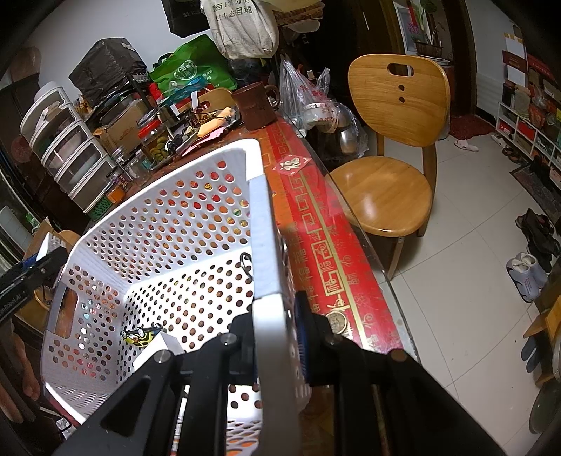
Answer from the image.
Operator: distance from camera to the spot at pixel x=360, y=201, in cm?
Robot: 72.9 cm
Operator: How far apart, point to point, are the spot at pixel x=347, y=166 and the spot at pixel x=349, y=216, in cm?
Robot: 71.5 cm
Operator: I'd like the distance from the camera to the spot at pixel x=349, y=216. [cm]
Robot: 24.2 cm
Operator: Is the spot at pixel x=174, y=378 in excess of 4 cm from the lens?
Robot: yes
